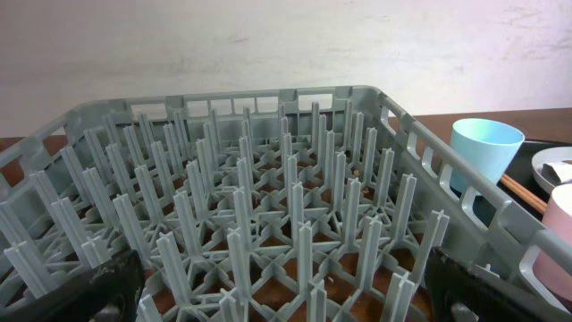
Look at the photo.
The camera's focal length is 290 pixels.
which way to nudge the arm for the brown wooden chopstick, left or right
right
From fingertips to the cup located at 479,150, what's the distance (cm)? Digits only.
34.2
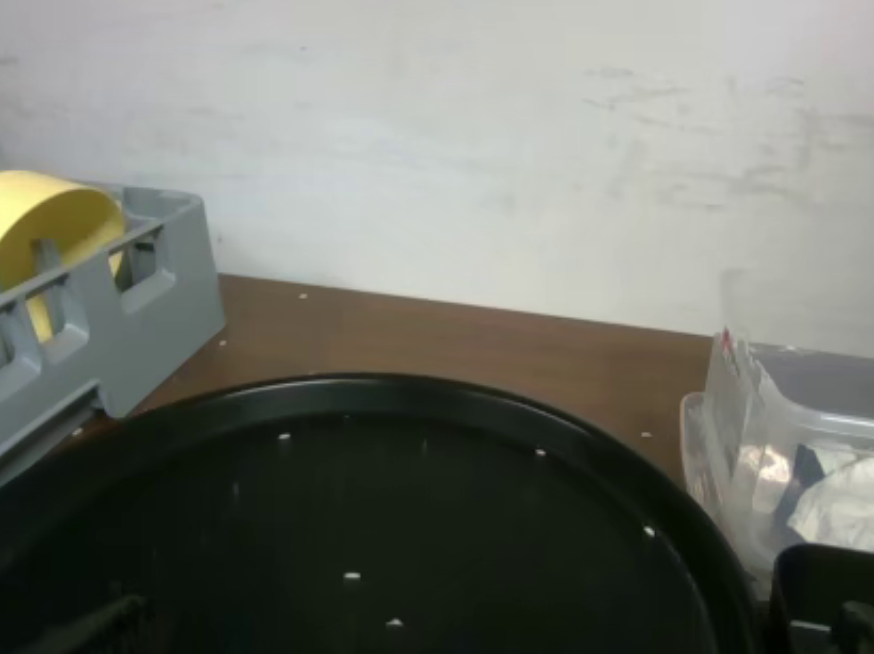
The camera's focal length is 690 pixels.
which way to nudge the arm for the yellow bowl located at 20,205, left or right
left
